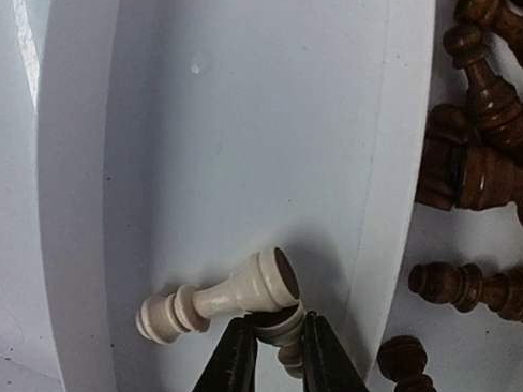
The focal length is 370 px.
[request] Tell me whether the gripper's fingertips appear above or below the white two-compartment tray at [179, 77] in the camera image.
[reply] below
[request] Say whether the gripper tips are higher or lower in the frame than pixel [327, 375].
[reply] higher
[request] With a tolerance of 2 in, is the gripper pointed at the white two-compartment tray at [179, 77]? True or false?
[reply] false
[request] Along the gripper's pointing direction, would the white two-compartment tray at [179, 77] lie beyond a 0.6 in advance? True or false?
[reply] true
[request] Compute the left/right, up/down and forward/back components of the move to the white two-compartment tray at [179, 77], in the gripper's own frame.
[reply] left 1.1 in, then up 2.4 in, then forward 1.3 in
